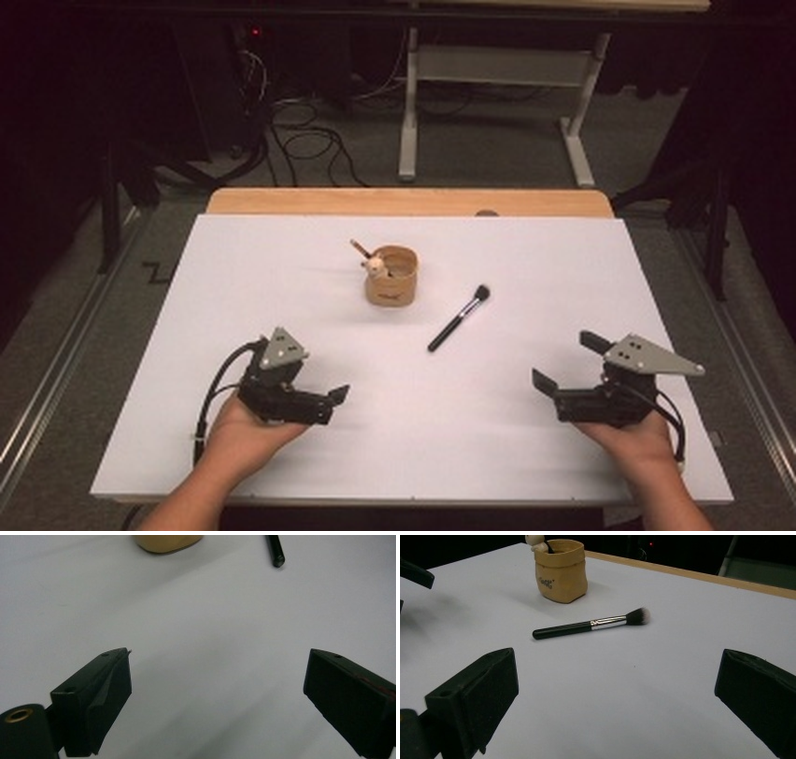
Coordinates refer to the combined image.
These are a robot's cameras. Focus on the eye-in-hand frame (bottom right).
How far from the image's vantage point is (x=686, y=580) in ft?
1.217

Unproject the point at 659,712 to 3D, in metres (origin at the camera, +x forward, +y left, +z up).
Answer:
(0.171, -0.052, -0.056)

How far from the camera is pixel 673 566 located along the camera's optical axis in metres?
1.610

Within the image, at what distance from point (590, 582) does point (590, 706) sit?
10.37 inches

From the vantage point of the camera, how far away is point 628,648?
0.773 feet

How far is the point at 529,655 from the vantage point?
0.233m

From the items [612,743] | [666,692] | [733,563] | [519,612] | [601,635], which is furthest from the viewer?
[733,563]

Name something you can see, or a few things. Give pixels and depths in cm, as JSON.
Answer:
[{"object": "holder", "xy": [561, 573], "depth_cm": 29.1}, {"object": "brush", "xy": [590, 624], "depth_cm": 25.6}]

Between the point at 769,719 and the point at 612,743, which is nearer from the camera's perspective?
the point at 769,719

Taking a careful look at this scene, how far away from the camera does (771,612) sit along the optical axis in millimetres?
278

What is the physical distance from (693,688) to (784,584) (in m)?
1.592

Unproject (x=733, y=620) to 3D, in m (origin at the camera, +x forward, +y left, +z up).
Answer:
(0.268, -0.181, 0.035)

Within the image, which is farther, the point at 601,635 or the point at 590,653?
the point at 601,635

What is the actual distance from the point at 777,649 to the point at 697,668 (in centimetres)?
10.1

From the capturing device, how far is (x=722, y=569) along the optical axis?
1.394 m

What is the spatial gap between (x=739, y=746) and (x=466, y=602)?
40.4cm

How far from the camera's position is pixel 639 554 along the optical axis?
70.92 inches

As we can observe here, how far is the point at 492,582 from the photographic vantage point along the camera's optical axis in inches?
15.64
